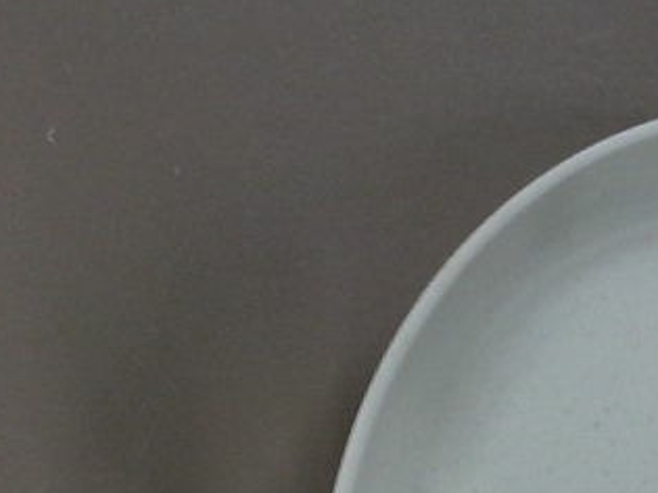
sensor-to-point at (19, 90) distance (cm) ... 18.0
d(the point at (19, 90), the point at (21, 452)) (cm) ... 6.5
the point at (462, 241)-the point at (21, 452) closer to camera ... point at (21, 452)
